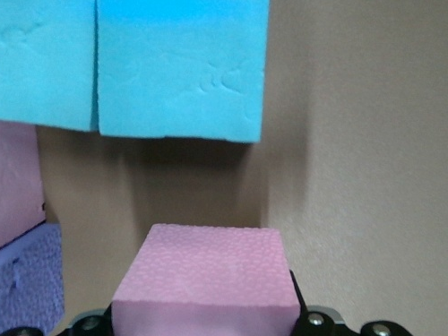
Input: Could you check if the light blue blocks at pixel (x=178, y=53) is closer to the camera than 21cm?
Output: Yep.
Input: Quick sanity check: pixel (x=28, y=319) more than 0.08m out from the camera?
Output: Yep.
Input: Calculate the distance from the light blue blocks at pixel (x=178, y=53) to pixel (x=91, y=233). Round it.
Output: The distance is about 13cm.
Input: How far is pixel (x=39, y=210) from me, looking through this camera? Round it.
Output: Maybe 20cm.
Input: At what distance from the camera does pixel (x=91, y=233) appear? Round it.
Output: The camera is 21cm from pixel (x=91, y=233).
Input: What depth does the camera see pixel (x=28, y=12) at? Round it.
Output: I'd estimate 13cm.
